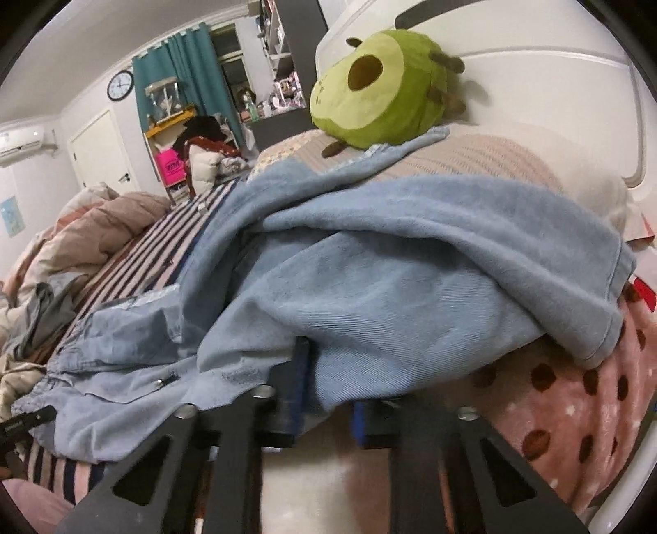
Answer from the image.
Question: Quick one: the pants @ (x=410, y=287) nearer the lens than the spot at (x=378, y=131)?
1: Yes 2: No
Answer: 1: Yes

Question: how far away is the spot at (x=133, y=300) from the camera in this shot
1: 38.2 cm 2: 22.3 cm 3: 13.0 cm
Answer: 1: 38.2 cm

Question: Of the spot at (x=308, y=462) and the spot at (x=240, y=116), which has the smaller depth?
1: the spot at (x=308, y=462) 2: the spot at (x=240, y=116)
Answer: 1: the spot at (x=308, y=462)

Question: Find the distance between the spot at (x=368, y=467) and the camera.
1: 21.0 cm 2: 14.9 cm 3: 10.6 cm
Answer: 3: 10.6 cm

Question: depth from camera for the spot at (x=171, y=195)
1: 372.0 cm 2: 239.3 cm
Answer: 2: 239.3 cm

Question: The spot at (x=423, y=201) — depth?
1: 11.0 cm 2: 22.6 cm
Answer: 1: 11.0 cm

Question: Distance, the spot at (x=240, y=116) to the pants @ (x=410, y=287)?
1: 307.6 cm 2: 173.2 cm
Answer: 1: 307.6 cm

